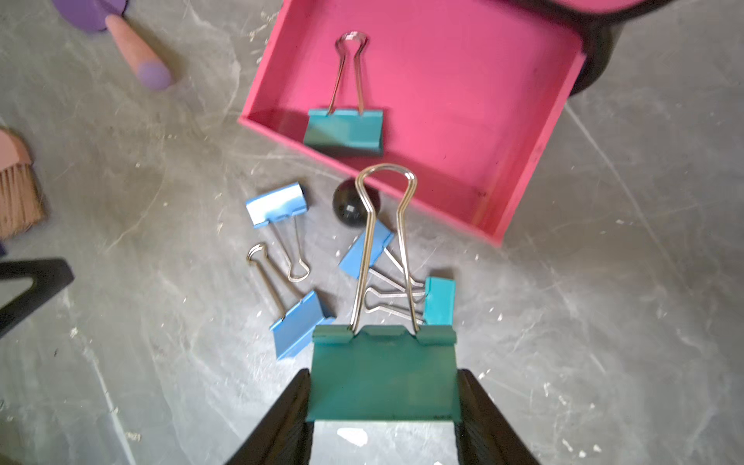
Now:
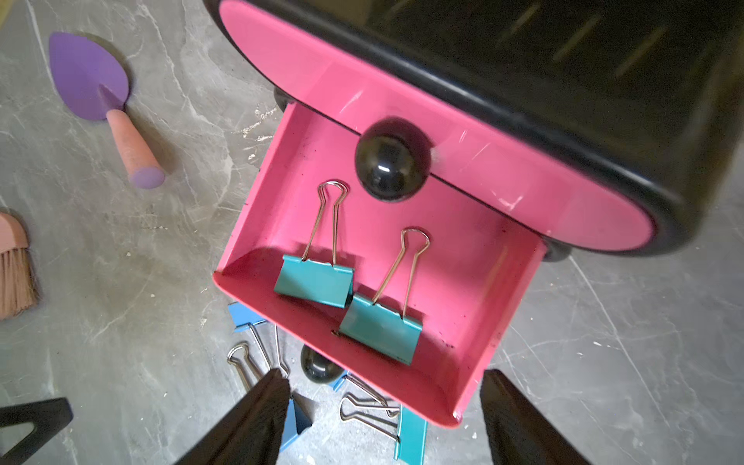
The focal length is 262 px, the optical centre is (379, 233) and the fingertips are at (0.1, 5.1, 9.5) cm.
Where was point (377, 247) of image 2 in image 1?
[405, 94]
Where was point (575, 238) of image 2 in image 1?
out of view
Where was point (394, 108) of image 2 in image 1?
out of view
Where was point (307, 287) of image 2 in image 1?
[336, 136]
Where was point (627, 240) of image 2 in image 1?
out of view
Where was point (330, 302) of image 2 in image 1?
[364, 143]
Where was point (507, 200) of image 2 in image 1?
out of view
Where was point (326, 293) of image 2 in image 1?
[357, 137]
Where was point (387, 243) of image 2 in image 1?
[415, 88]
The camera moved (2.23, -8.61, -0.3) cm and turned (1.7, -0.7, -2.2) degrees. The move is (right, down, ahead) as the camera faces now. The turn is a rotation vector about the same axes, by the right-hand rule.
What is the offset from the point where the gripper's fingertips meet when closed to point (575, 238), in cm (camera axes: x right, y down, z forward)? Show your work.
In image 1: out of view, so can't triangulate
Depth by eye ≈ 10.7 cm
Right of the camera = (x − centre x) × depth ÷ focal length = (575 − 379) × 10.7 ÷ 262 = 8.0 cm
Down from the camera = (y − centre y) × depth ÷ focal length = (238 − 233) × 10.7 ÷ 262 = 0.2 cm
Offset = (right, down, depth) − fingertips = (8.0, 0.2, 10.7) − (0.1, 5.1, 9.5) = (7.9, -4.9, 1.2) cm
Between the fingers? no
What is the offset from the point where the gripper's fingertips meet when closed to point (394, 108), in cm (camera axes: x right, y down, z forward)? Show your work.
In image 1: out of view, so can't triangulate
Depth by eye ≈ 9.3 cm
Right of the camera ≈ 0.5 cm
Down from the camera ≈ -4.2 cm
Offset = (right, down, depth) − fingertips = (0.5, -4.2, 9.3) − (0.1, 5.1, 9.5) = (0.4, -9.3, -0.2) cm
Between the fingers? no
